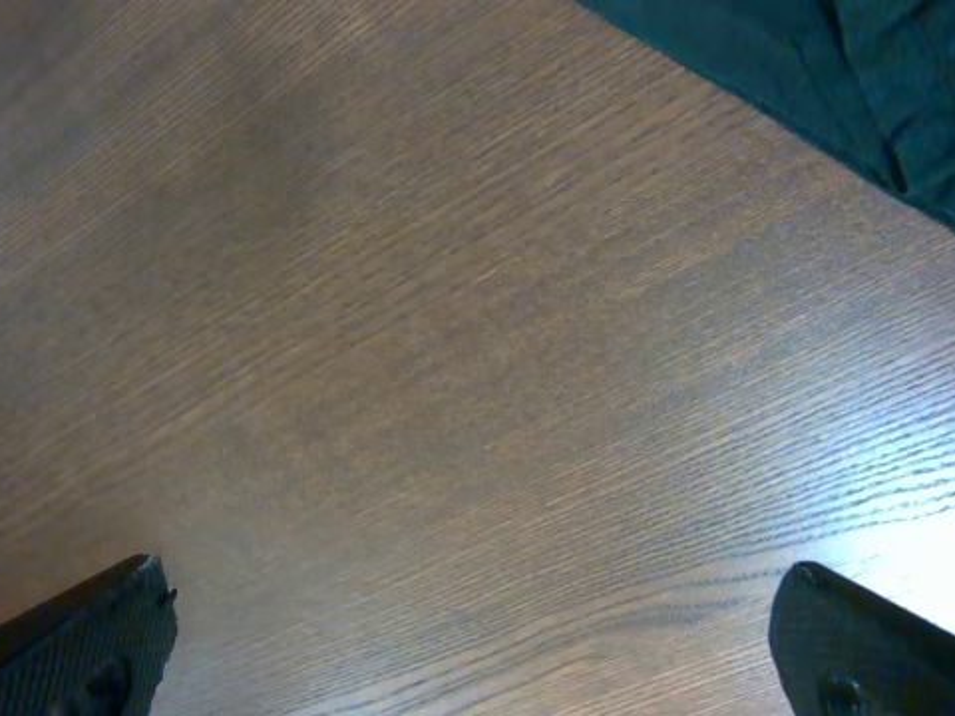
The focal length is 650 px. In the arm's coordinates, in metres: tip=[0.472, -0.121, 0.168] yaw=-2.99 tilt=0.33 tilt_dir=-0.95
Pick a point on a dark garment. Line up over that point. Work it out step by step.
Dark garment: at (948, 92)
Going straight down, the gripper lands at: (540, 383)
Offset right in the image ~ 0.141 m
Offset up in the image ~ 0.109 m
Image right, in the arm's axes = (cos(yaw), sin(yaw)) = (cos(-2.99), sin(-2.99)) = (-0.989, -0.151)
Image up, in the arm's axes = (-sin(yaw), cos(yaw)) = (0.151, -0.989)
Move = offset right * image right + offset up * image up = 0.141 * (-0.989, -0.151) + 0.109 * (0.151, -0.989) = (-0.123, -0.129) m
Goal = tip + move = (0.472, -0.121) + (-0.123, -0.129) = (0.349, -0.250) m
Distance to move = sqrt((-0.123)**2 + (-0.129)**2) = 0.178 m
Lined up before moving (within 0.02 m)? 0.178 >= 0.02, so no
